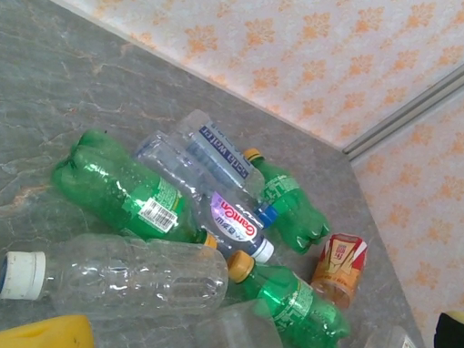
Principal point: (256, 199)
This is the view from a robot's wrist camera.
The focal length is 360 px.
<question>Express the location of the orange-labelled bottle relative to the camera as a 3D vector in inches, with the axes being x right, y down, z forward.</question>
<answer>(4.3, 3.5, 18.6)</answer>
